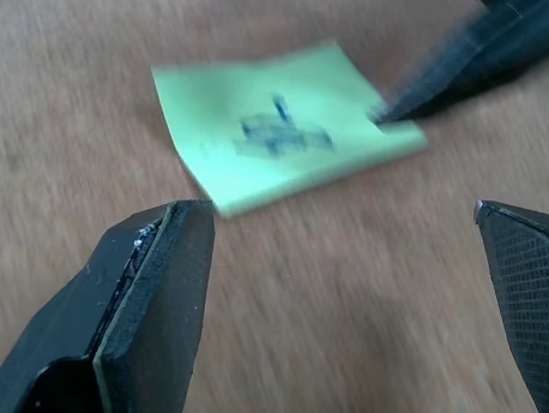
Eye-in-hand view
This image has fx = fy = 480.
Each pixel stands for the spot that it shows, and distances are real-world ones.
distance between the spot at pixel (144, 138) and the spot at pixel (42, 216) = 3.8 cm
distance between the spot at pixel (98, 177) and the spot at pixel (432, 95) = 9.4 cm
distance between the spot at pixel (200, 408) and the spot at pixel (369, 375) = 4.0 cm
